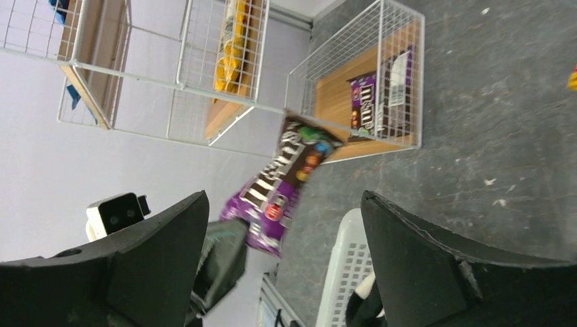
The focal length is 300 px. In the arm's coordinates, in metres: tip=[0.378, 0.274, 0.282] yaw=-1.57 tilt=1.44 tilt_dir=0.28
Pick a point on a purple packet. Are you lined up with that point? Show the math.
Purple packet: pixel (366, 103)
Where the gripper would land if lowered straight down: (559, 231)
Offset right in the picture ≈ -0.180 m
Offset up in the picture ≈ 0.226 m
Picture right, in the arm's axes = (cos(yaw), sin(yaw)) = (cos(-1.57), sin(-1.57)) = (0.001, -1.000)
Picture up, in the arm's axes = (-sin(yaw), cos(yaw)) = (1.000, 0.001)
Move = offset right × picture right + offset up × picture up = -0.180 × (0.001, -1.000) + 0.226 × (1.000, 0.001) = (0.226, 0.180) m
New position = tip + move = (0.378, 0.274) + (0.226, 0.180) = (0.604, 0.454) m
Length of the move = √(0.226² + 0.180²) = 0.289 m
Lined up (within 0.02 m)? 0.289 ≥ 0.02, so no
